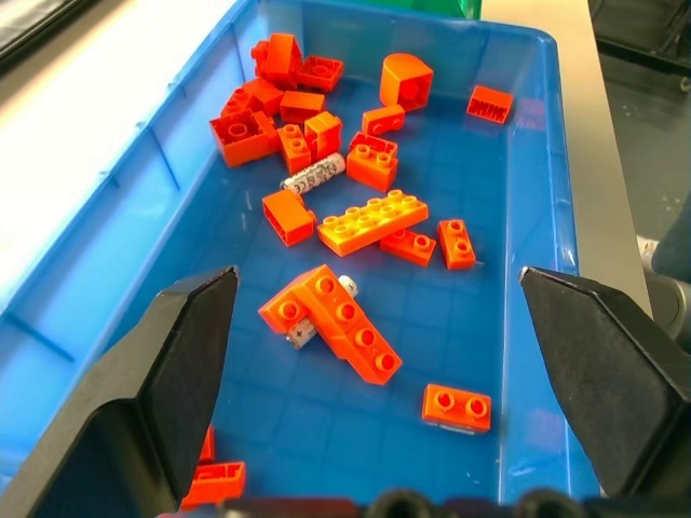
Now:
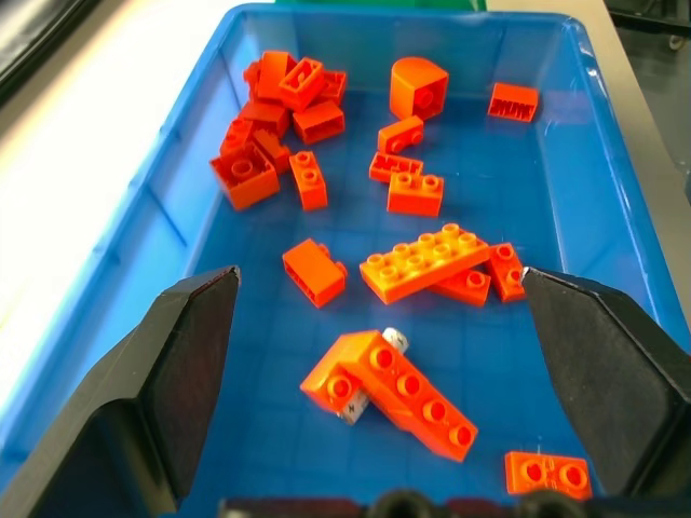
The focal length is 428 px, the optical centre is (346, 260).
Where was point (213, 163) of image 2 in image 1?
[212, 123]
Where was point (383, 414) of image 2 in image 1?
[326, 343]
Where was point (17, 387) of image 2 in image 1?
[23, 264]
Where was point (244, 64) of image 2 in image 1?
[253, 41]
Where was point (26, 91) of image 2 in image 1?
[56, 44]
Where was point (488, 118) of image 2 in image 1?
[467, 116]
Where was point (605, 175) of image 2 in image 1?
[544, 166]
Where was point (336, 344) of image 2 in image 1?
[295, 280]
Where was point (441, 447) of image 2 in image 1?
[367, 371]
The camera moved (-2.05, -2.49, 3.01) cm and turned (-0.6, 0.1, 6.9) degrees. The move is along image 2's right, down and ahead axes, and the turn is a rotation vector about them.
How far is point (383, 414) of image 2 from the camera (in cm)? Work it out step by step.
Match in image 1: (326, 343)
Lens distortion: small
Corrected for the turn = (326, 343) rotated by (0.6, -0.1, -6.9) degrees = (335, 340)
Disparity in y = 340 - 414 = -74 px
Pixels from centre = 340 - 260 = 80 px
Depth = (focal length · move down - pixels from centre · move ahead) / disparity = (428 · (-2.49) - 80 · 3.01) / (-74) = (-1065.72 - 240.8) / (-74) = -1306.52 / (-74) = 17.7 cm
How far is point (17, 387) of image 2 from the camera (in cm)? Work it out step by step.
Match in image 1: (23, 264)
Lens distortion: small
Corrected for the turn = (23, 264) rotated by (0.6, -0.1, -6.9) degrees = (25, 298)
Disparity in y = 298 - 387 = -89 px
Pixels from centre = 298 - 260 = 38 px
Depth = (focal length · move down - pixels from centre · move ahead) / disparity = (428 · (-2.49) - 38 · 3.01) / (-89) = (-1065.72 - 114.38) / (-89) = -1180.1 / (-89) = 13.3 cm
